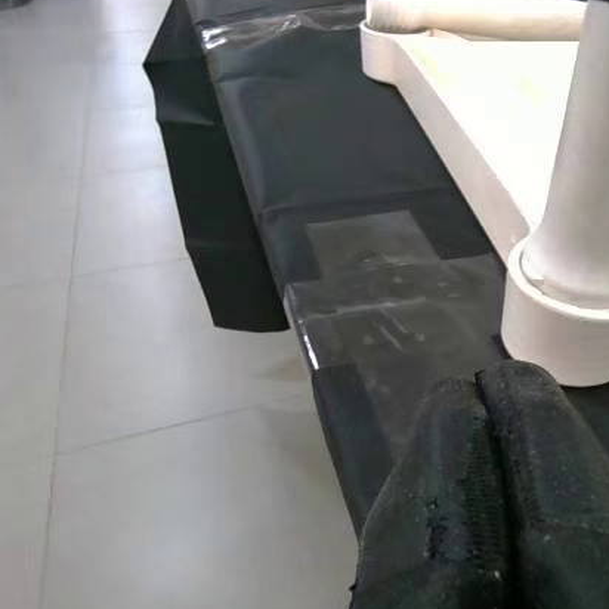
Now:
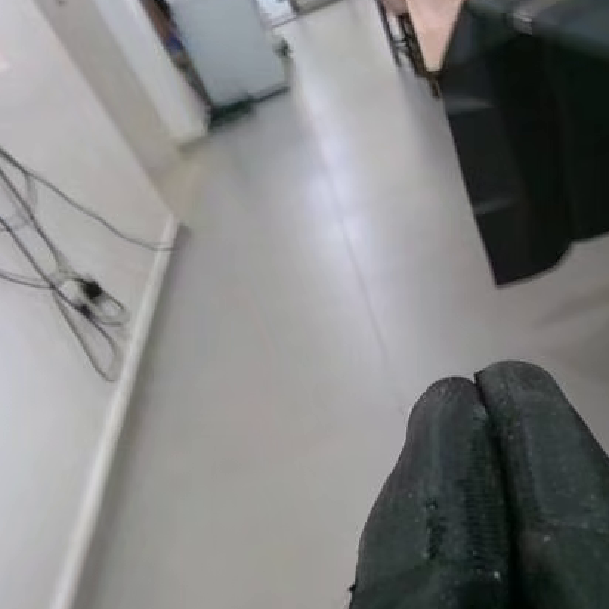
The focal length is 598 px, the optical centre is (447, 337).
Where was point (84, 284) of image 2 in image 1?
out of view
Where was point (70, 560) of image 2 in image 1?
out of view
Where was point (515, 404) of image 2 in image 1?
on the gripper
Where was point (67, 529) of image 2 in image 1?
out of view
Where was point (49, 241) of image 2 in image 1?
out of view
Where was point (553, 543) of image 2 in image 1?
on the gripper
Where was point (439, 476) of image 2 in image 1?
on the gripper
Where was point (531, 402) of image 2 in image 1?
on the gripper
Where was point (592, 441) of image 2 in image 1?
on the gripper
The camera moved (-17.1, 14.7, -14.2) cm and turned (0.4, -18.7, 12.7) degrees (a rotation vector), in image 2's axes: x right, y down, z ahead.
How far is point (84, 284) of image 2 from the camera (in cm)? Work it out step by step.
Match in image 1: out of view, so can't triangulate
Depth by eye ≈ 138.7 cm
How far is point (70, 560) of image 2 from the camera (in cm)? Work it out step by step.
Match in image 1: out of view, so can't triangulate
Depth by eye ≈ 103.6 cm
